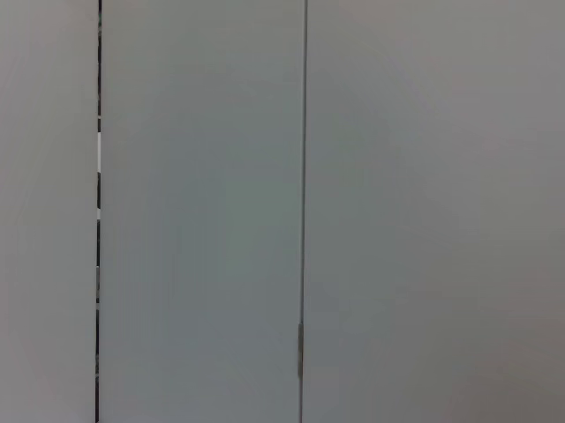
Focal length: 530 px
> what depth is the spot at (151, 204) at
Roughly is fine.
0.64 m.
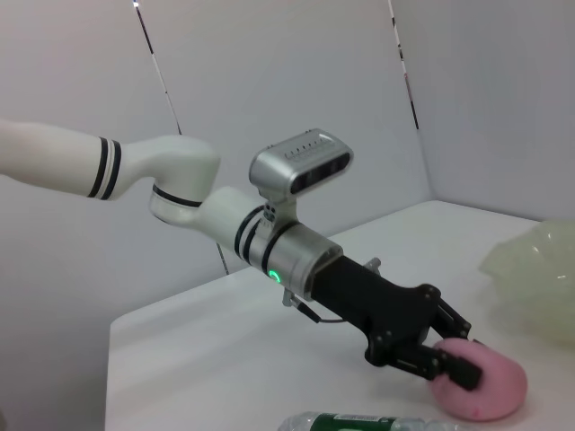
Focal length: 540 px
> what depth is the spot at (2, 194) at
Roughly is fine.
0.79 m.
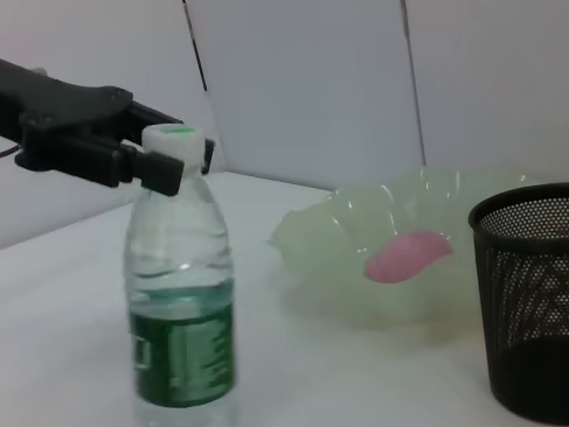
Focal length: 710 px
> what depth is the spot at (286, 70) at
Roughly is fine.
0.82 m.
